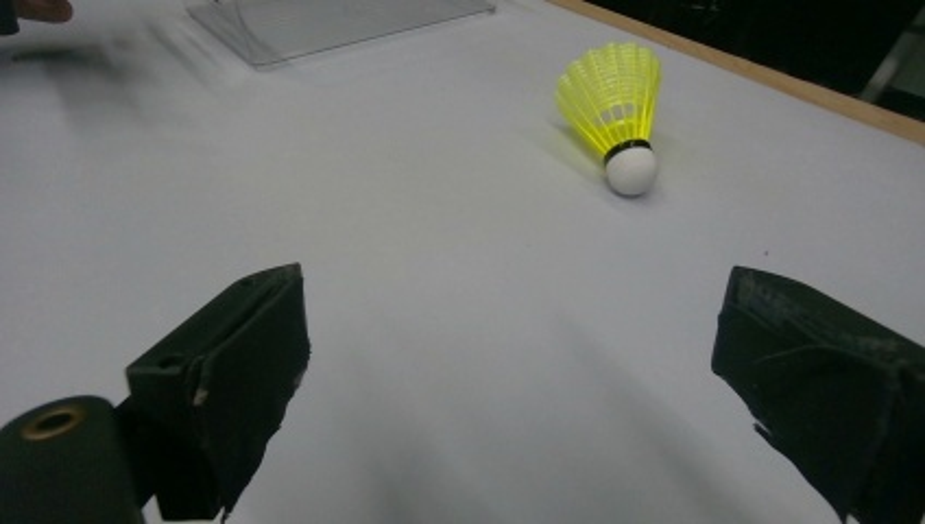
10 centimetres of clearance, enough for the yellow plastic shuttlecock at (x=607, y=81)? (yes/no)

yes

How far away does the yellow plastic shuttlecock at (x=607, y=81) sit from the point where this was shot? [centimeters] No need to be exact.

Relative to the camera, the yellow plastic shuttlecock at (x=607, y=81) sits at a depth of 27 centimetres.

